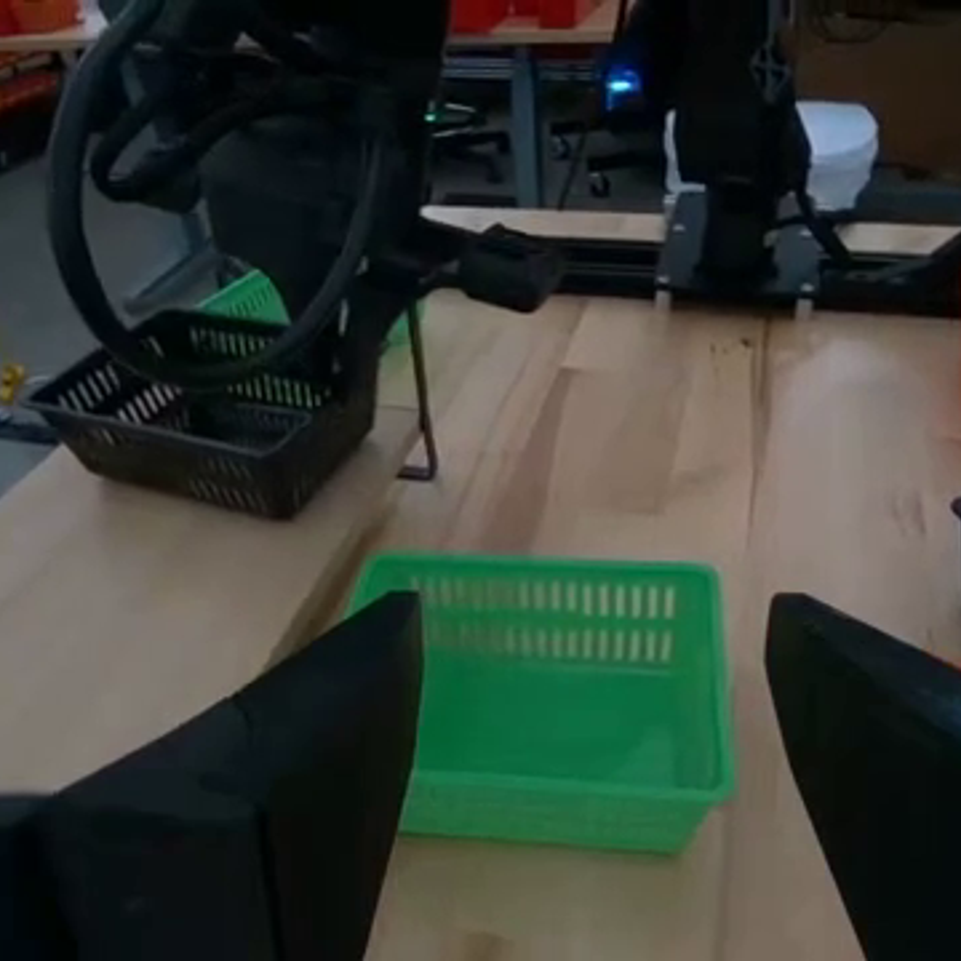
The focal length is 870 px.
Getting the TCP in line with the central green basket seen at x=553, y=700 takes 1 mm left and 163 mm down.
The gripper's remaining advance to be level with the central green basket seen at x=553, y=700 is 232 mm.
